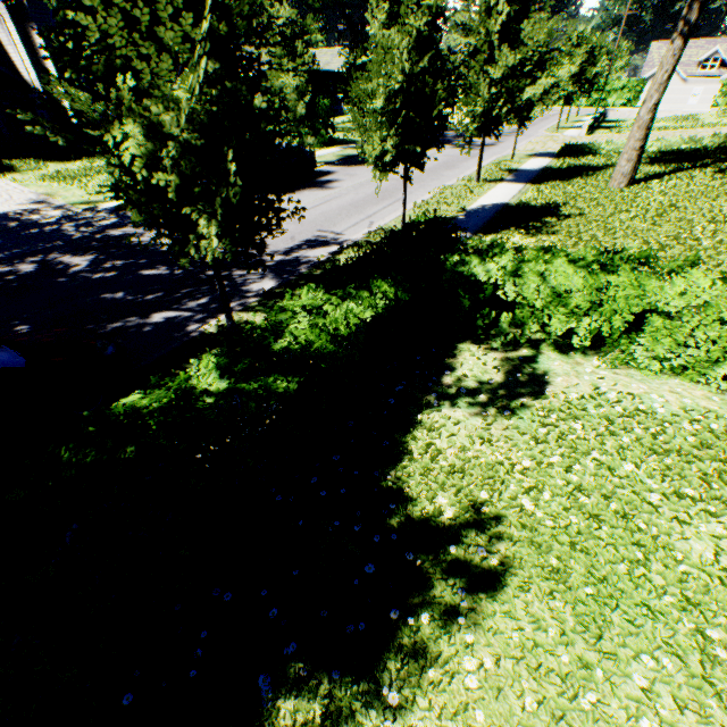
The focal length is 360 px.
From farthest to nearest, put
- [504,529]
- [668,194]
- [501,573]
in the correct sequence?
[668,194] > [504,529] > [501,573]

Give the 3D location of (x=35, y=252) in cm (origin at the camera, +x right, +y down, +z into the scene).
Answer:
(-1052, -355, 1166)

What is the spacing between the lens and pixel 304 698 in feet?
9.66

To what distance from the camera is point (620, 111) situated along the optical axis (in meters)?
41.8

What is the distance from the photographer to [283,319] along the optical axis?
477 centimetres

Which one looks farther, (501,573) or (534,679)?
(501,573)

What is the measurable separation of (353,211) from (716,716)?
1509 cm

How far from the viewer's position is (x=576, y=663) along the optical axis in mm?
2824

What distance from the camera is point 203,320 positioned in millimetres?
8188

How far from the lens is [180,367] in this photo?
654 centimetres

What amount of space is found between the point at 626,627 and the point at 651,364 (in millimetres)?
3909

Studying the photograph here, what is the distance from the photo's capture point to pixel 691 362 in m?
5.05

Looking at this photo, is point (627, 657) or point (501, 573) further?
point (501, 573)

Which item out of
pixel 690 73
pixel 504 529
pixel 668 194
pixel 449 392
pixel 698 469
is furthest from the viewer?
pixel 690 73

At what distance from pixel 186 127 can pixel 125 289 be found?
687 cm

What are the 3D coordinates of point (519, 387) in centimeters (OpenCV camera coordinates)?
(244, 38, 568)

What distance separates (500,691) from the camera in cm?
281

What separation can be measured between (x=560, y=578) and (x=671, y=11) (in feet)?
415

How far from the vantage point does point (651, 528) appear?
3602 mm

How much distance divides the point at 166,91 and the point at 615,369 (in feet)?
22.8

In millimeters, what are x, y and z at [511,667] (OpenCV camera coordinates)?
(1188, 2434, 2912)

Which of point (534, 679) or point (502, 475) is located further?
point (502, 475)

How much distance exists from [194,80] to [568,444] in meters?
5.77
